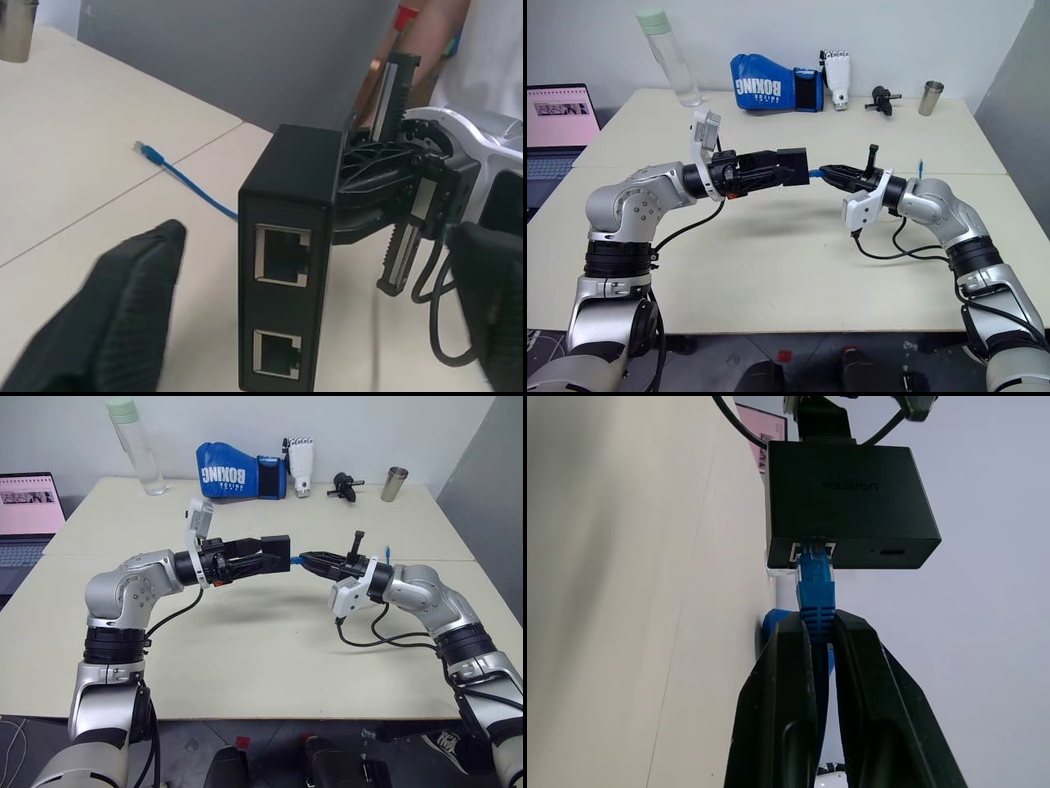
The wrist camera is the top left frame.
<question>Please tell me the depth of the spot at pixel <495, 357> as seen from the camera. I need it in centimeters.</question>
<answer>7.5 centimeters</answer>
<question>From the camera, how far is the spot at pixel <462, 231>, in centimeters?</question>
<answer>9.3 centimeters</answer>
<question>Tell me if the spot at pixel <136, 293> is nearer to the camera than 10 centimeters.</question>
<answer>yes</answer>
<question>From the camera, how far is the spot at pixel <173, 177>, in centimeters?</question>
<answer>53.0 centimeters</answer>
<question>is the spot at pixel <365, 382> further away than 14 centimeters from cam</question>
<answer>yes</answer>
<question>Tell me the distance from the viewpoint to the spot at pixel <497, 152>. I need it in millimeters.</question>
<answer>184 millimeters</answer>
